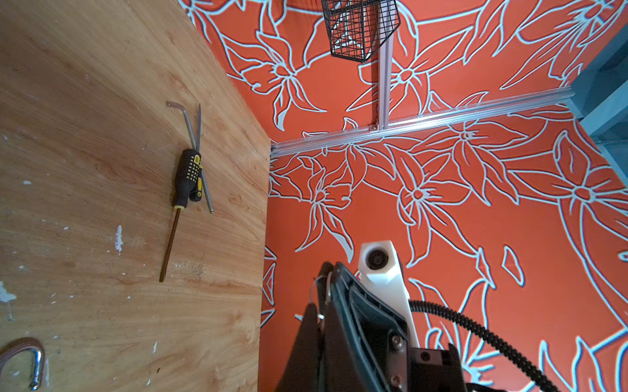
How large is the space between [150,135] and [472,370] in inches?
29.17

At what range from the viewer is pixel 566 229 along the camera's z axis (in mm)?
533

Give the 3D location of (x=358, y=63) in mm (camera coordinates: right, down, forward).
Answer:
(102, -301, 568)

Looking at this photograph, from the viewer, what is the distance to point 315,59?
556 millimetres

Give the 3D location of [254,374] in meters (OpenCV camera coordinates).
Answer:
(-0.144, 0.385, 0.486)

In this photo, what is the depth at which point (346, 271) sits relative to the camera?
0.119 m

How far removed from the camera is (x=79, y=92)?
0.792 feet

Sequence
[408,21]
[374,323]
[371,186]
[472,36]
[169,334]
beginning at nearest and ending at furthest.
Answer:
[374,323] → [169,334] → [408,21] → [472,36] → [371,186]

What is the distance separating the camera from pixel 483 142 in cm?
67.3

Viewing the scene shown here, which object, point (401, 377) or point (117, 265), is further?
point (117, 265)

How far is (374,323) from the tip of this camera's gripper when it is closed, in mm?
61

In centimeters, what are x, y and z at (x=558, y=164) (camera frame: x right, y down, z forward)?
(64.8, -6.0, 59.6)

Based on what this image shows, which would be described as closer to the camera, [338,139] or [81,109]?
[81,109]

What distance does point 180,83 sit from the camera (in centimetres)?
39.0

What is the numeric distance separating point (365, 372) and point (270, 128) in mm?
737

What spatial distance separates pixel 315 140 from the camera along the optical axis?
2.643 ft

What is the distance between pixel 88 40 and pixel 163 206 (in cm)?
20.2

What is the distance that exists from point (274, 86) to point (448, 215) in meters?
0.591

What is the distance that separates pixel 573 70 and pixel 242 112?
92.5 centimetres

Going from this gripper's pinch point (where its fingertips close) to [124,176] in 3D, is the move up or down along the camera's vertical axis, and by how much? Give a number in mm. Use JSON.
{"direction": "up", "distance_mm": 65}

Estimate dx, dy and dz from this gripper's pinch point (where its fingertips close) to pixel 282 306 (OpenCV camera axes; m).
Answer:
(-0.103, 0.263, 0.529)

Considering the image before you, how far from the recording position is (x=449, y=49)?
545mm

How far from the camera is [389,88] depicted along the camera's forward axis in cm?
60.6

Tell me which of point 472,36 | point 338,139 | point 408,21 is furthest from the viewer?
point 338,139

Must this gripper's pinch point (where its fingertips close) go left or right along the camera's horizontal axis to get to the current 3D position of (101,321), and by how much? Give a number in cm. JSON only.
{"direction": "left", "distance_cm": 23.0}

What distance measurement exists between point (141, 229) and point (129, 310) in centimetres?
8.9

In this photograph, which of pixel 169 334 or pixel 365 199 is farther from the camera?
pixel 365 199
